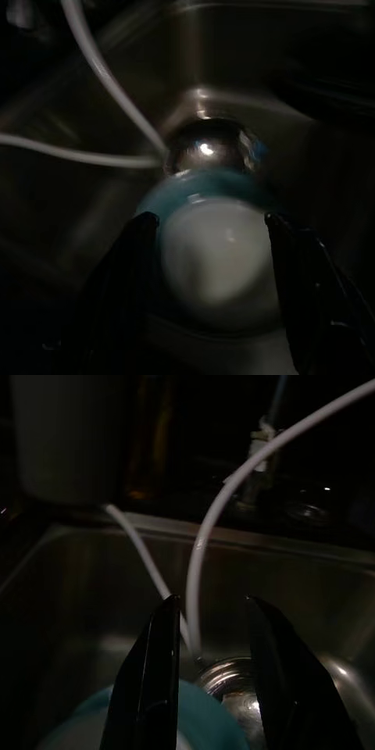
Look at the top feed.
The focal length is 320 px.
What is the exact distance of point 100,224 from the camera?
43.4 centimetres

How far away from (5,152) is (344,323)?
36.4 centimetres

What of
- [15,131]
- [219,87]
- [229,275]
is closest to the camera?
[229,275]

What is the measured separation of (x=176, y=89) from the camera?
0.58 metres

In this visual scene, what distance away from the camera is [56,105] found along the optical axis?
38.3 centimetres

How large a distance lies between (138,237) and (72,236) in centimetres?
35.6

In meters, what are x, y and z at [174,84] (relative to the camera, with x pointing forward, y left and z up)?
(0.568, 0.023, 0.185)

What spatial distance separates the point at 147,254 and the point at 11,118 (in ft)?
1.08

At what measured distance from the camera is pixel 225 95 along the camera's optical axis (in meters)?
0.57

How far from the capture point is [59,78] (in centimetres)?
38.3

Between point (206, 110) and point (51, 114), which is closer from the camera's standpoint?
point (51, 114)

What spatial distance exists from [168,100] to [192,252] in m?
0.44

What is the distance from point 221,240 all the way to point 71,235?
0.30 meters

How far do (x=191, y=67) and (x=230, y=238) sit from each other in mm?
463

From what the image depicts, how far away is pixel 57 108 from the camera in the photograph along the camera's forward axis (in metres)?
0.39

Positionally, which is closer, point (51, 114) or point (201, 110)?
point (51, 114)

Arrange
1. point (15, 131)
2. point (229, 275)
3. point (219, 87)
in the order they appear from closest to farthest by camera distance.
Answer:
point (229, 275) → point (15, 131) → point (219, 87)

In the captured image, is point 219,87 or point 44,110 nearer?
point 44,110

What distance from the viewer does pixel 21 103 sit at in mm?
356

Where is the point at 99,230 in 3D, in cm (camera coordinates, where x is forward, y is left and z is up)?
(43.0, 11.9, -5.7)

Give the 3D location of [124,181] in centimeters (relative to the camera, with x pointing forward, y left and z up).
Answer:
(46.7, 9.2, 0.9)

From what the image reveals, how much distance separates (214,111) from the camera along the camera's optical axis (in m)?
0.56

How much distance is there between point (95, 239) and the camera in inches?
16.62
